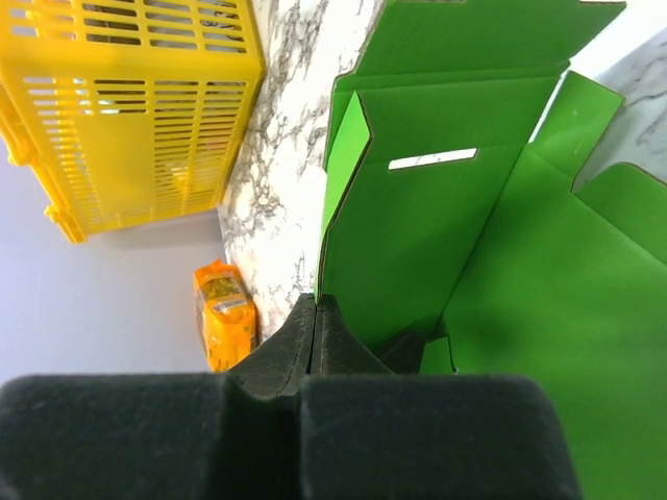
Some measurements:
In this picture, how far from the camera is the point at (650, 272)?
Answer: 4.8 inches
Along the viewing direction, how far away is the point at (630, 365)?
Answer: 5.1 inches
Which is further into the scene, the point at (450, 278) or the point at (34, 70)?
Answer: the point at (34, 70)
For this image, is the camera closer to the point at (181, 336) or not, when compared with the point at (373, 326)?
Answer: no
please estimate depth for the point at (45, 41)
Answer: 12.6 inches
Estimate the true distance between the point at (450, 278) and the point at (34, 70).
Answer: 14.0 inches
